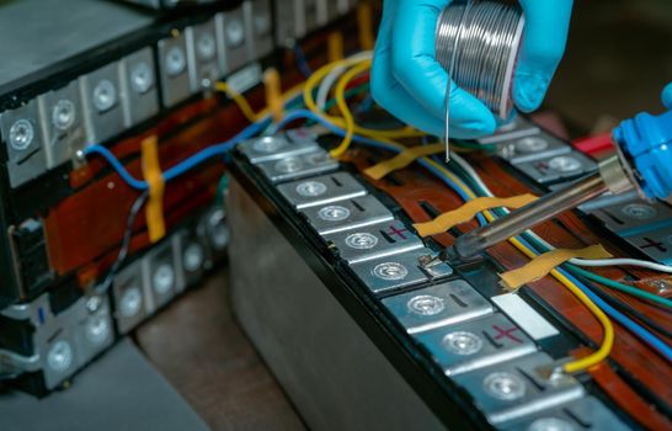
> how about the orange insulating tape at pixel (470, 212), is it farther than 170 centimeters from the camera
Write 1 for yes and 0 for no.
0
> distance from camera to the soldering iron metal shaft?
It's roughly 68.1 centimeters from the lens.
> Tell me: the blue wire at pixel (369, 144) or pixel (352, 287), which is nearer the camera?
pixel (352, 287)
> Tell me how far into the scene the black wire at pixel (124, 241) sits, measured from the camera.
Looks like 84.6 centimeters.
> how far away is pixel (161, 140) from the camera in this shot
I'd estimate 86.0 centimeters.
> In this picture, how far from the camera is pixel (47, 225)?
Close to 78.0 centimeters.
